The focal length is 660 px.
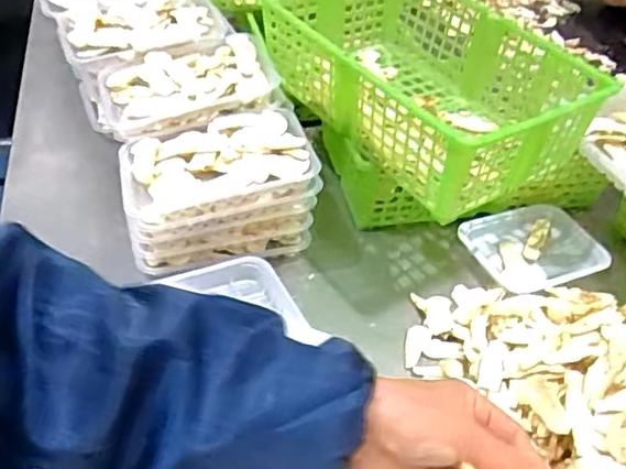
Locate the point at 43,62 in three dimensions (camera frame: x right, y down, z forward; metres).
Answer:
(-0.367, -0.234, 0.913)

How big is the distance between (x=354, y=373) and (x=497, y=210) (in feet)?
1.525

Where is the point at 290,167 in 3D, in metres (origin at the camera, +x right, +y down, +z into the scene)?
(-0.021, -0.062, 0.621)

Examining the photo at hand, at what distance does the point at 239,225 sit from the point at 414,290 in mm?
191

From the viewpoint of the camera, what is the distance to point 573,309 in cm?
59.8

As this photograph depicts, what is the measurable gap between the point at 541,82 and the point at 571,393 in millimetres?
358

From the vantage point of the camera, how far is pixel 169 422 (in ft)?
1.018

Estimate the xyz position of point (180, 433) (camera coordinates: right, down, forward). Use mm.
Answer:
(-62, 94, 309)

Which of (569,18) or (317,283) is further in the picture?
(569,18)

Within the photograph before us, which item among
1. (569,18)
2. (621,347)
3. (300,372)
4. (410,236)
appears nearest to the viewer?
(300,372)

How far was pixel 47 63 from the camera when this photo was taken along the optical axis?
0.913m

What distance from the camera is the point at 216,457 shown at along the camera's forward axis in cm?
31.1

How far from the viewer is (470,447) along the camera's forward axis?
1.138 ft

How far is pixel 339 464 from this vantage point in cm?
32.8

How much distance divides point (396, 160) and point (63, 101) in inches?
20.12

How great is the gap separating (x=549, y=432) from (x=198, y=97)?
0.465 metres

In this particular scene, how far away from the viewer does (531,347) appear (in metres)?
0.557

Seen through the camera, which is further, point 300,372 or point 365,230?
point 365,230

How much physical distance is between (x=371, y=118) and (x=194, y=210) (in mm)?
190

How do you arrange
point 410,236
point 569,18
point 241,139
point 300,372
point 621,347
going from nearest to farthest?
point 300,372
point 621,347
point 241,139
point 410,236
point 569,18

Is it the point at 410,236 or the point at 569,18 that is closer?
the point at 410,236

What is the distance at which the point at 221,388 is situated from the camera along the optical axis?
33.1cm

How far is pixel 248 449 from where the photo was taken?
12.27 inches
